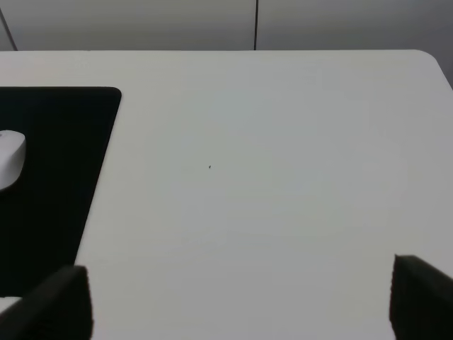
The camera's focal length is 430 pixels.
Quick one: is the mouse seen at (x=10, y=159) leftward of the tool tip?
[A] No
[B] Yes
[B] Yes
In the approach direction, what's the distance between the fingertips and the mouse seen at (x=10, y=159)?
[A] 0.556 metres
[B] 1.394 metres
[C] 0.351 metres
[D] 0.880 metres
[C] 0.351 metres
